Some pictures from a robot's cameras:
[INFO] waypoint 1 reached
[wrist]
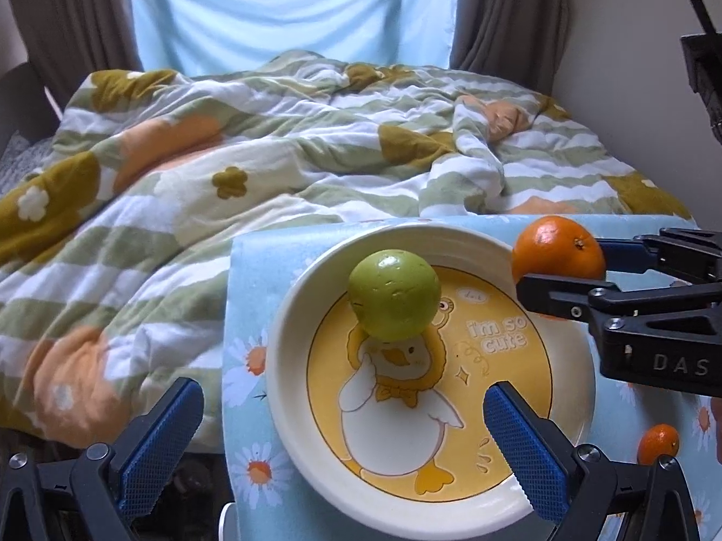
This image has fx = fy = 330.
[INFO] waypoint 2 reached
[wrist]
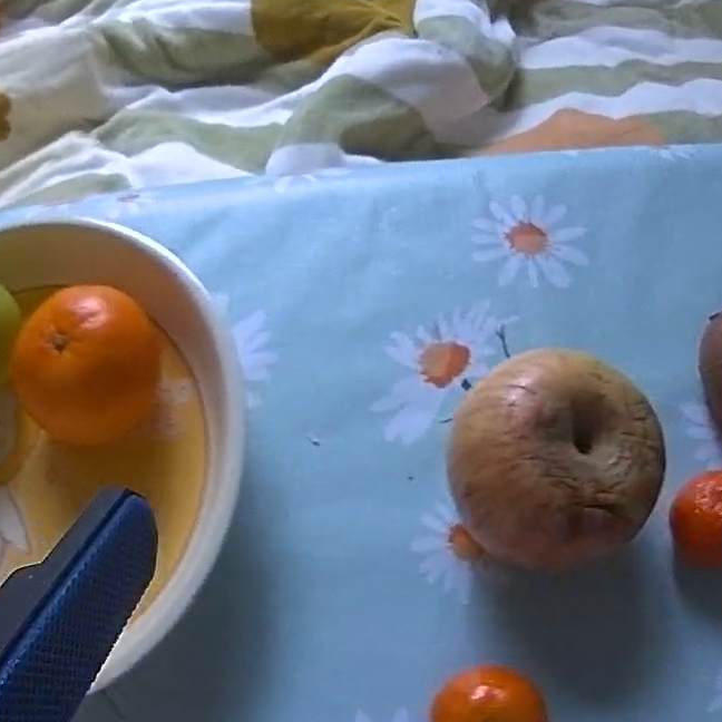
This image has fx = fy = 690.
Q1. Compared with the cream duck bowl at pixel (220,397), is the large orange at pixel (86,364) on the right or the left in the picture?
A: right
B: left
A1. B

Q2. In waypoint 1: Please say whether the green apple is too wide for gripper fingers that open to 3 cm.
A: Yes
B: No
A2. A

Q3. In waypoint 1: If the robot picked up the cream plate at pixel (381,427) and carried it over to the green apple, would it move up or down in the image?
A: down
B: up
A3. B

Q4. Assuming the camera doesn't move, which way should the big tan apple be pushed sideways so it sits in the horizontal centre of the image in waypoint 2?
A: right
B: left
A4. B

